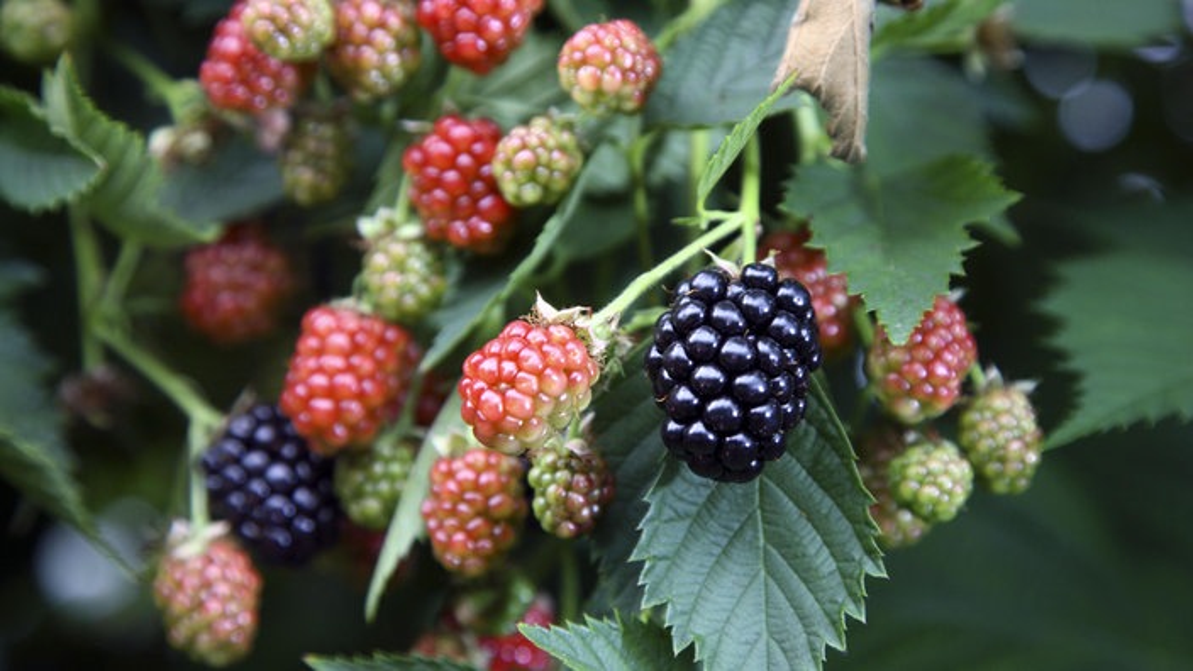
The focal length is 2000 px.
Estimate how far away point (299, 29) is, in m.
0.28
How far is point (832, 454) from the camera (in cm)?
25.4
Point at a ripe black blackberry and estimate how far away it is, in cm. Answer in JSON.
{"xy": [732, 368], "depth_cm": 24.2}
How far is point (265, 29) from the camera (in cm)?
27.8
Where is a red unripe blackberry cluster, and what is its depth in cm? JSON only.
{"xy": [346, 377], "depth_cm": 27.7}
